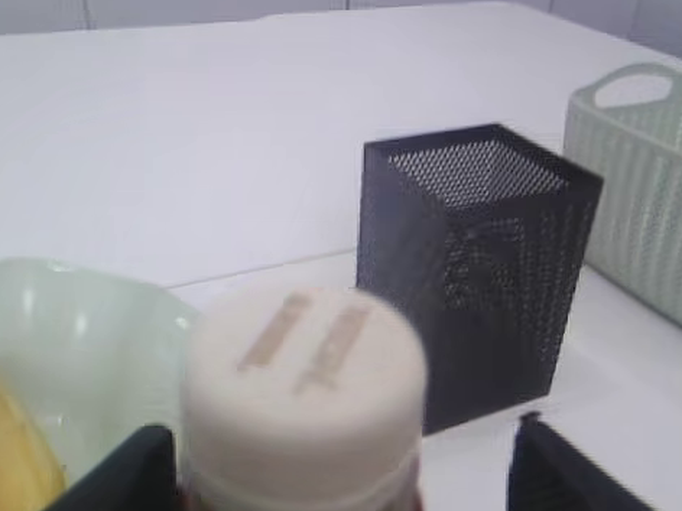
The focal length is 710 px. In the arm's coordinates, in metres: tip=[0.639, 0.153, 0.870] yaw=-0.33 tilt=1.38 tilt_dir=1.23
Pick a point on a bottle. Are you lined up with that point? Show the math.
Bottle: pixel (305, 383)
Spot straight below the gripper: (343, 473)
Offset right in the image ≈ -0.007 m
Offset up in the image ≈ -0.020 m (measured in the arm's xy plane; from this camera angle, the point appears above the landing spot)
Image right, in the arm's axes = (cos(yaw), sin(yaw)) = (cos(-0.33), sin(-0.33)) = (0.946, -0.324)
Image up, in the arm's axes = (-sin(yaw), cos(yaw)) = (0.324, 0.946)
Move = offset right × image right + offset up × image up = -0.007 × (0.946, -0.324) + (-0.020) × (0.324, 0.946) = (-0.013, -0.017) m
New position = tip + move = (0.639, 0.153) + (-0.013, -0.017) = (0.626, 0.136) m
Length of the move = √((-0.013)² + (-0.017)²) = 0.021 m
Lined up (within 0.02 m)? 0.021 ≥ 0.02, so no
